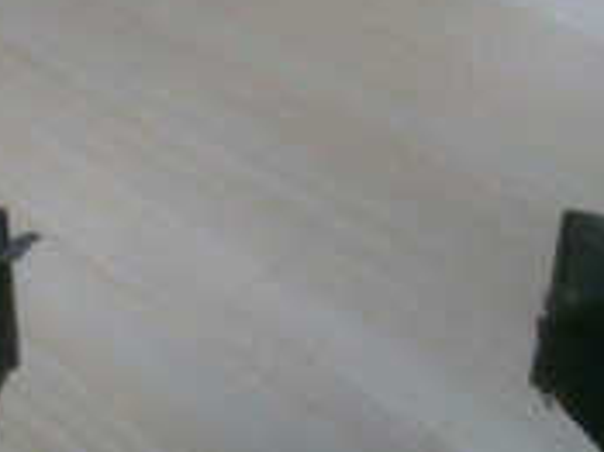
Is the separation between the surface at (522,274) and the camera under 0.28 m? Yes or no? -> yes
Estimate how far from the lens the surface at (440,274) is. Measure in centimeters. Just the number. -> 15.8
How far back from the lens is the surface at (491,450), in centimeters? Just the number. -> 14.0
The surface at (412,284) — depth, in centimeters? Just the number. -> 15.6
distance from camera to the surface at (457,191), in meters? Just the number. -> 0.168
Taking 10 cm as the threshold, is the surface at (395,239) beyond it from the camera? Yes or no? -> yes
